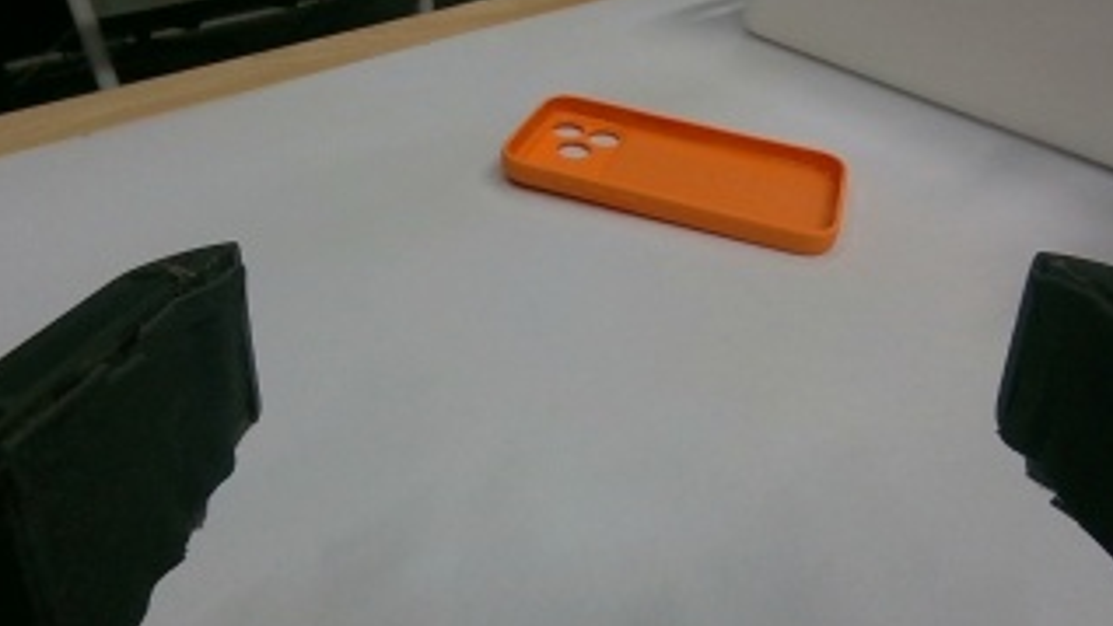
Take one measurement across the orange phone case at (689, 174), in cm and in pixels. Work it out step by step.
True span ≈ 15.5 cm
Edges: (517, 135), (841, 209)
Span in pixels = √((841 − 517)² + (209 − 135)²) = 332 px
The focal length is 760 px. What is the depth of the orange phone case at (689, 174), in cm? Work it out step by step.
Depth = focal length × true span ÷ span in pixels = 760 × 15.5 ÷ 332 = 35.5 cm
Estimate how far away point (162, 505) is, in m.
0.074
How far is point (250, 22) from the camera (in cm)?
210.8
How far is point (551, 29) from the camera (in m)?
0.512
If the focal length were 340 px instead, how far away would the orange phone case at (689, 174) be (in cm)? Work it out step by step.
Depth = focal length × true span ÷ span in pixels = 340 × 15.5 ÷ 332 = 15.9 cm
